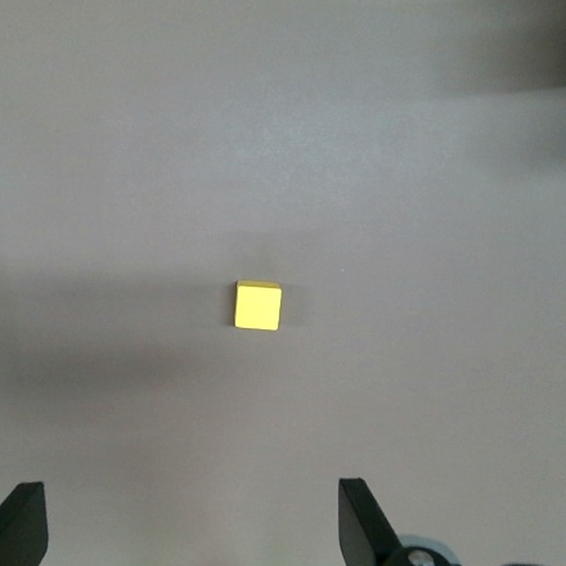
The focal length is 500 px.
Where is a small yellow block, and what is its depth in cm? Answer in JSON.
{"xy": [257, 299], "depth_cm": 56.9}
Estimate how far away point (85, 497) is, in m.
0.676
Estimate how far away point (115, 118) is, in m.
0.576
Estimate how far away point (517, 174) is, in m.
0.585
